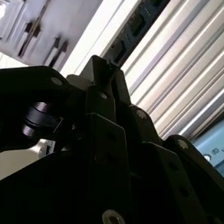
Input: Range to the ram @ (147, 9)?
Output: 14.0 cm.
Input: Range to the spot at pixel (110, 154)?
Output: 8.4 cm.
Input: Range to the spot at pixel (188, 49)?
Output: 36.5 cm.
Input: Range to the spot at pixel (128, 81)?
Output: 38.4 cm.
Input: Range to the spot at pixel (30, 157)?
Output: 45.8 cm.
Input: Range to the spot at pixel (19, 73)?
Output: 10.0 cm.
